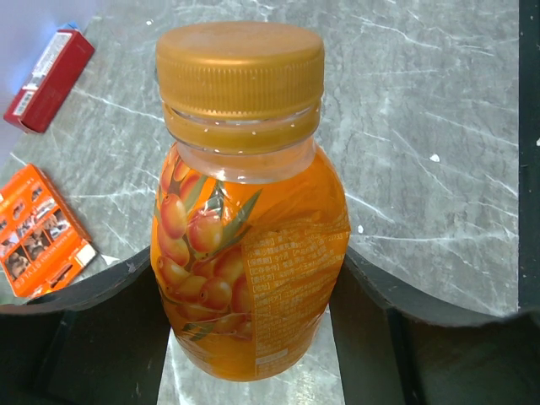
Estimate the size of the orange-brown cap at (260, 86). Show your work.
Actual span ≈ 3.6 cm
Edge pixels: (159, 86), (322, 86)
Span in the image = 322 - 159 = 163 px
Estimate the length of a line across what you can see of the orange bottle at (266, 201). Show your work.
Actual span ≈ 5.6 cm
Edge pixels: (156, 198), (345, 204)
Span in the image = √((345 - 156)² + (204 - 198)²) = 189 px
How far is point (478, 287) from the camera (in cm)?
27.9
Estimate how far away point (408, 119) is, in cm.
36.1
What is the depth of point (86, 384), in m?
0.071
